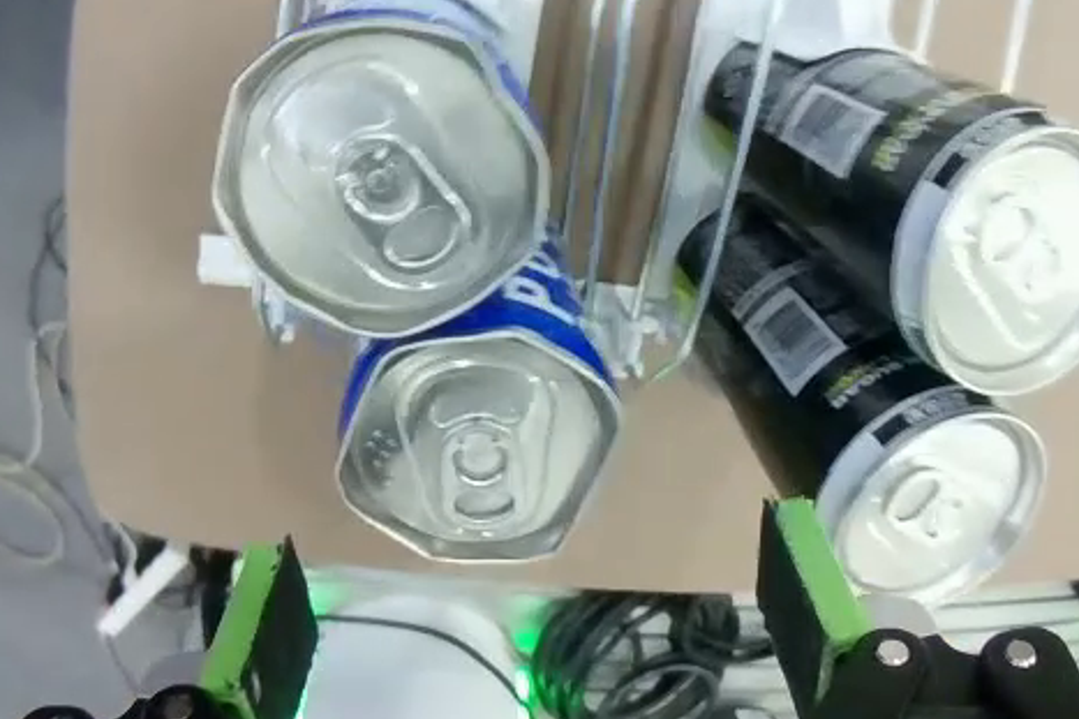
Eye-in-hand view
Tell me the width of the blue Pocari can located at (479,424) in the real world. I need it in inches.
2.1 in.
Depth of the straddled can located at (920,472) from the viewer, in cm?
15.3 cm.
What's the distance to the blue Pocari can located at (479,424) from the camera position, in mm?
144 mm.
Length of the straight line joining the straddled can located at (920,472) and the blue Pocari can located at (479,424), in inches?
3.5 in.
